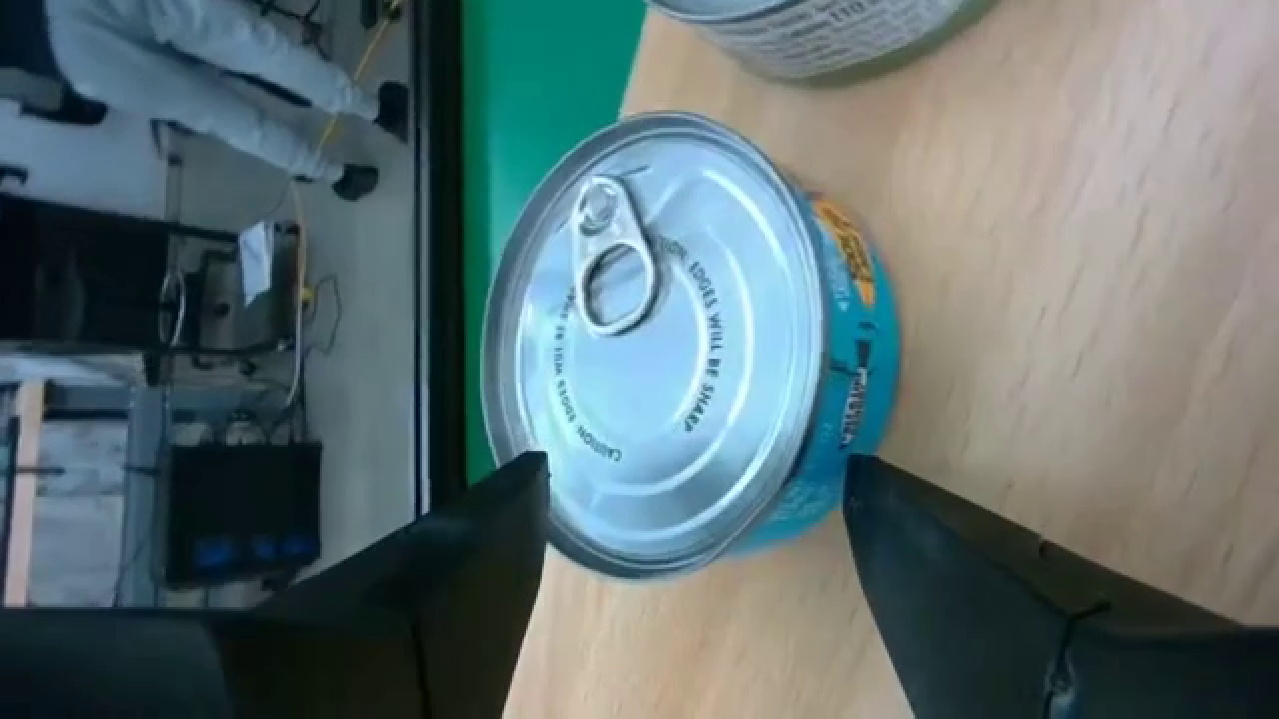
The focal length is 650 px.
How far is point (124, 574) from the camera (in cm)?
240.6
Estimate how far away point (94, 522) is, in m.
2.484
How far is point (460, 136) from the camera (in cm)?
31.0
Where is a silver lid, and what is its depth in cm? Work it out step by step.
Pixel: (654, 366)
Edges: (654, 114), (654, 572)
Apparent size = 572 − 114 = 458 px
Real size ≈ 8.1 cm
Depth = focal length × real size ÷ apparent size = 650 × 8.1 ÷ 458 = 11.5 cm
